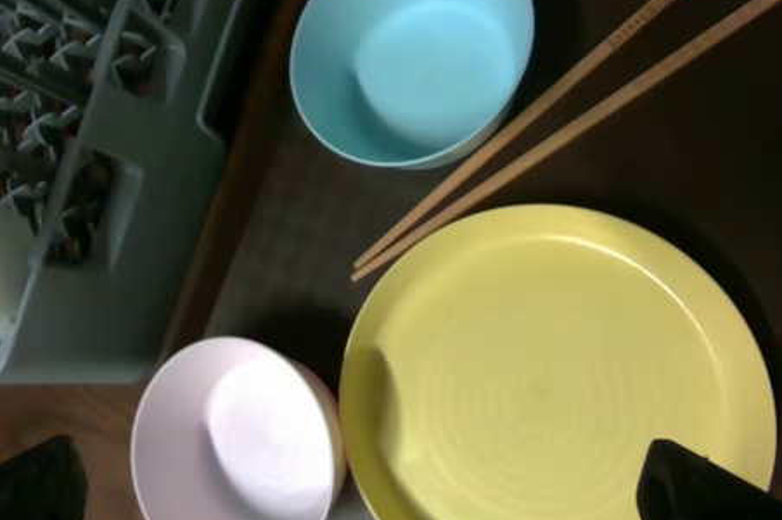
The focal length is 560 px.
lateral correction for the grey dish rack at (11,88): left
sideways move to the yellow plate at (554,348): right 94 mm
forward reach from the fingertips to the grey dish rack: 362 mm
gripper lateral delta to the white bowl at (239,450): left 68 mm
the yellow plate offset from fingertips along pointing direction: 160 mm
Up/down to aim the gripper at the grey dish rack (camera frame): up
